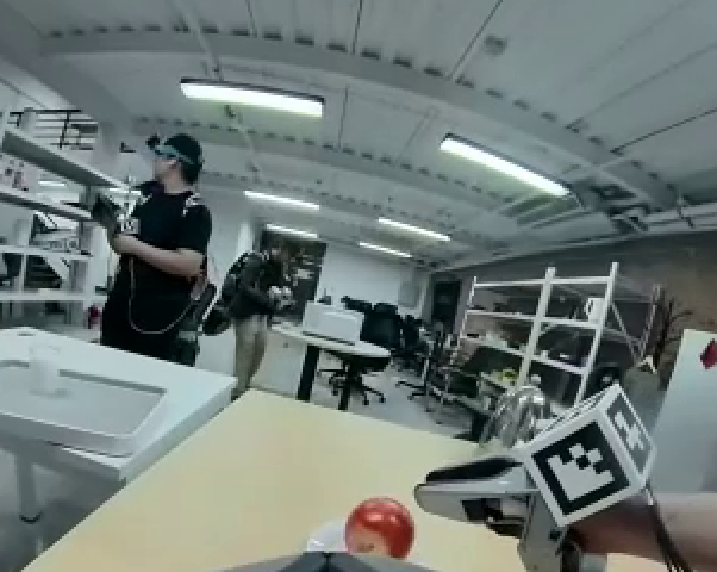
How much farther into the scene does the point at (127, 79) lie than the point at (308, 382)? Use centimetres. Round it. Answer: 46 cm.
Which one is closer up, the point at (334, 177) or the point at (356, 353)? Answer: The point at (356, 353).
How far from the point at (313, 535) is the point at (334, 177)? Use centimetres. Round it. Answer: 520 cm.
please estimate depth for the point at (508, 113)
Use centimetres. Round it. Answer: 269 cm.
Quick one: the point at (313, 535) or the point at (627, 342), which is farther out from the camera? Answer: The point at (627, 342).
